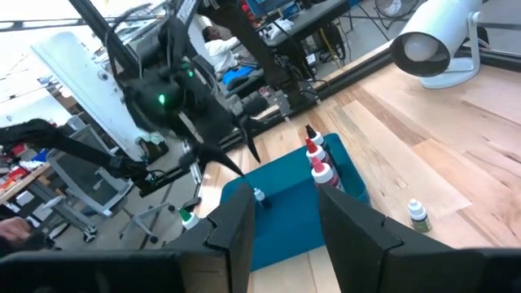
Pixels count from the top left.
(1) Find the gripper-frame vertical offset from the pointing axis to the bin @ <284, 203>. [centimetres] No need to be exact.
Solution: Down: 22cm
(2) How far must the jaws travel forward to reach the level of the bin @ <284, 203>? [centimetres] No need to be exact.
Solution: Approx. 35cm
